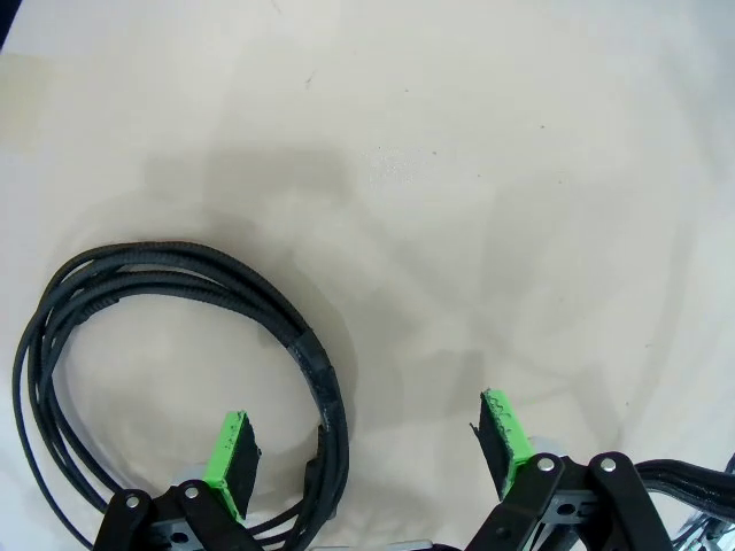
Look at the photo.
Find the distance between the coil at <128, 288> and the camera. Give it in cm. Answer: 14.5
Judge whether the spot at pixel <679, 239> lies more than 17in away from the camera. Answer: No.
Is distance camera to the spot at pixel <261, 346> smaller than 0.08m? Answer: No.
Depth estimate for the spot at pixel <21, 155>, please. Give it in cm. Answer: 13.2
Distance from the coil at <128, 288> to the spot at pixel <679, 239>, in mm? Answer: 267
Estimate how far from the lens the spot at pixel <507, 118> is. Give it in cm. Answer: 15.5
